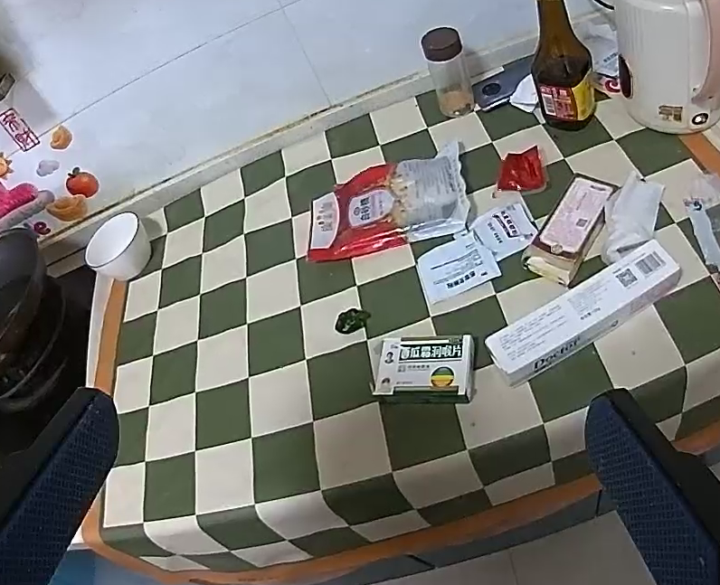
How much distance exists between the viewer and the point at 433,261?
2.125 ft

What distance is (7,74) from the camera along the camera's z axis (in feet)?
2.180

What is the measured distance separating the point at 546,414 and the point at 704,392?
17.9 cm

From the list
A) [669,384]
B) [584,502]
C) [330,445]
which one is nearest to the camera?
[669,384]

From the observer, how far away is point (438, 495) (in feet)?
1.790

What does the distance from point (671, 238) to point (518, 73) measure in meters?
0.385

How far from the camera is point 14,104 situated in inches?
28.11

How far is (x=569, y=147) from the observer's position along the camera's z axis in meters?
0.670

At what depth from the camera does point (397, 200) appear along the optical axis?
71.7 cm

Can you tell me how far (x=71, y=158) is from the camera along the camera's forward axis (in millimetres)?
814

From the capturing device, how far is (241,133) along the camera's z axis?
0.842 metres

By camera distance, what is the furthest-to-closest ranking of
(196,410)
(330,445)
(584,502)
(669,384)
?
1. (584,502)
2. (196,410)
3. (330,445)
4. (669,384)

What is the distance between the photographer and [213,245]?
2.642ft

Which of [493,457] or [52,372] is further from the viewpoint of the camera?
[52,372]

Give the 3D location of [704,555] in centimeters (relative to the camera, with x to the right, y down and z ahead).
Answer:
(5.4, 4.3, 6.8)

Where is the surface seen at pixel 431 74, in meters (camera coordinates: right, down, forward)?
(0.104, -0.308, 0.745)

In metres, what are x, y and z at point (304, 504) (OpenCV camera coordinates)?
(-0.055, 0.215, 0.533)

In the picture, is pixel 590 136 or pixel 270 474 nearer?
pixel 270 474

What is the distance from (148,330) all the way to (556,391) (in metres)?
0.545

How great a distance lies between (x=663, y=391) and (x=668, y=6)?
1.276 feet

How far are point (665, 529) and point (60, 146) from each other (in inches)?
36.78

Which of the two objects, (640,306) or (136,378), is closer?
(640,306)

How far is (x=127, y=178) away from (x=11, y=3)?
360 millimetres
